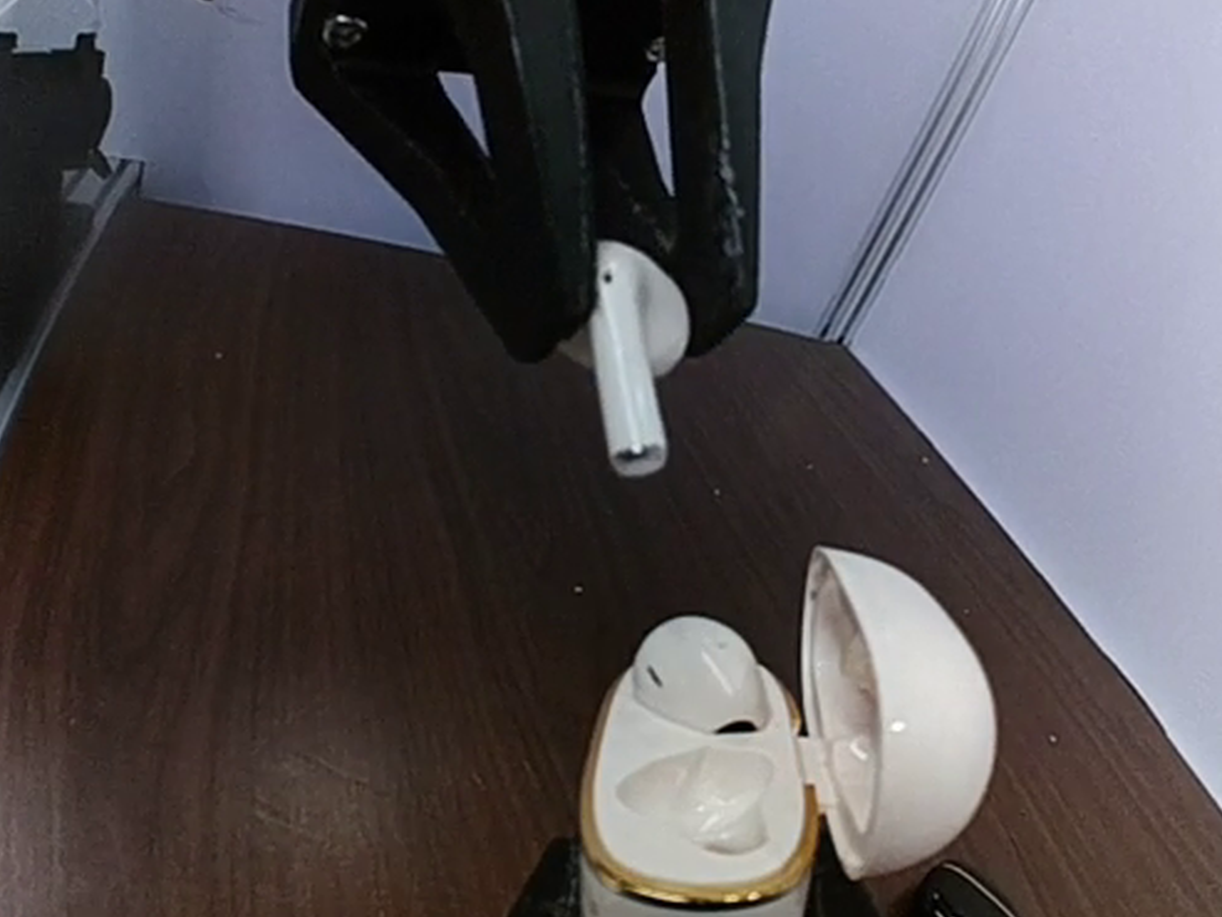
[request] Would it be wrong to deny that the lid is to the left of the white earbud at column 697, row 672, from the camera's perspective?
[reply] no
[request] If someone named the wrong side of the white earbud at column 697, row 672 for the lid from the camera's view, which side would a correction say: right or left?
[reply] right
